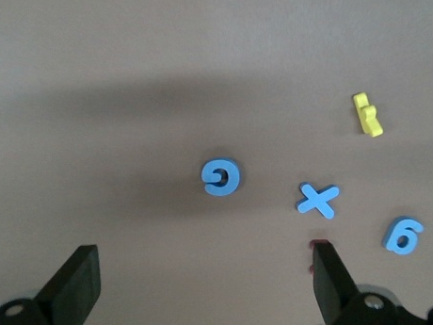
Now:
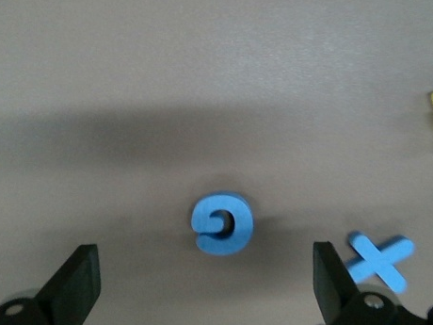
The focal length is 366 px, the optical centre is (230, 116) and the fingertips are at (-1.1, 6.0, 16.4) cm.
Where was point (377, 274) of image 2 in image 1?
[317, 208]
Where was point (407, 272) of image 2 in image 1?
[335, 207]
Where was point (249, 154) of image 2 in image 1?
[237, 134]
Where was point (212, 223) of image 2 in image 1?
[214, 177]
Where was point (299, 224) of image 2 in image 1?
[269, 177]
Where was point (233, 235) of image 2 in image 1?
[227, 184]
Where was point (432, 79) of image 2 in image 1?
[353, 86]
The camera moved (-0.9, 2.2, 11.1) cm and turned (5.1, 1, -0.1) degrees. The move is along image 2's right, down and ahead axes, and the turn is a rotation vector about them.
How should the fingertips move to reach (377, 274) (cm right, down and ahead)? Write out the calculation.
In image 1: (317, 208)
Lens distortion: small
Corrected for the turn = (317, 208) rotated by (-5.1, -1, 0.1) degrees = (312, 243)
Parallax in x = 312 - 377 = -65 px
Pixels from centre = 312 - 230 = 82 px
Depth = (focal length * move right - pixels from centre * move ahead) / parallax = (366 * (-0.9) - 82 * 11.1) / (-65) = (-329.4 - 910.2) / (-65) = -1239.6 / (-65) = 19.1 cm
Right of the camera ~ 7.8 cm
Down from the camera ~ 8.4 cm
Offset = (right, down, depth) - fingertips = (7.8, 8.4, 19.1) - (-1.1, 6.0, 16.4) = (8.9, 2.4, 2.7) cm
Between the fingers? no
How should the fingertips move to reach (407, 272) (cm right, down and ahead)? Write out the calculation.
In image 1: (335, 207)
Lens distortion: small
Corrected for the turn = (335, 207) rotated by (-5.1, -1, 0.1) degrees = (331, 242)
Parallax in x = 331 - 407 = -76 px
Pixels from centre = 331 - 230 = 101 px
Depth = (focal length * move right - pixels from centre * move ahead) / parallax = (366 * (-0.9) - 101 * 11.1) / (-76) = (-329.4 - 1121.1) / (-76) = -1450.5 / (-76) = 19.1 cm
Right of the camera ~ 9.3 cm
Down from the camera ~ 8.3 cm
Offset = (right, down, depth) - fingertips = (9.3, 8.3, 19.1) - (-1.1, 6.0, 16.4) = (10.4, 2.3, 2.7) cm
Between the fingers? no
